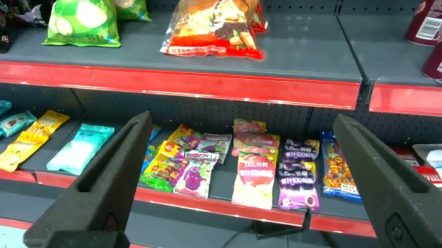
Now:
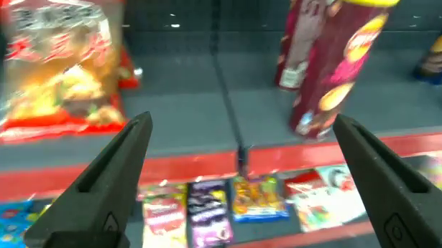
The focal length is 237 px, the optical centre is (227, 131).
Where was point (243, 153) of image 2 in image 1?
[366, 86]
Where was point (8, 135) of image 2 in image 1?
[171, 48]
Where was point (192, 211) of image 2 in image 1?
[281, 174]
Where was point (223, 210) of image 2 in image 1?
[312, 180]
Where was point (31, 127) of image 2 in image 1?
[188, 44]
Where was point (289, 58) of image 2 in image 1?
[434, 2]
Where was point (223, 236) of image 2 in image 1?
[309, 203]
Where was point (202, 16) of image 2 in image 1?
out of view
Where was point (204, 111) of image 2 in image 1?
[326, 52]
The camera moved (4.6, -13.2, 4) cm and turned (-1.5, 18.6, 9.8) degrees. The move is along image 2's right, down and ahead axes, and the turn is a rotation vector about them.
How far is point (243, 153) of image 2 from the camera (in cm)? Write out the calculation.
Same point in image 1: (366, 86)
Lens distortion: small
With the camera's turn undone = (366, 86) rotated by (1.5, -18.6, -9.8) degrees = (269, 71)
Shift in y = 71 - 153 = -82 px
Pixels from centre = 71 - 131 = -60 px
Depth = (focal length * move down - pixels from centre * move ahead) / shift = (237 * (-13.2) - (-60) * 4) / (-82) = (-3128.4 - (-240)) / (-82) = -2888.4 / (-82) = 35.2 cm
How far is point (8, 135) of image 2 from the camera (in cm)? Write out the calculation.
Same point in image 1: (171, 48)
Lens distortion: small
With the camera's turn undone = (171, 48) rotated by (1.5, -18.6, -9.8) degrees = (61, 47)
Shift in y = 47 - 135 = -88 px
Pixels from centre = 47 - 131 = -84 px
Depth = (focal length * move down - pixels from centre * move ahead) / shift = (237 * (-13.2) - (-84) * 4) / (-88) = (-3128.4 - (-336)) / (-88) = -2792.4 / (-88) = 31.7 cm
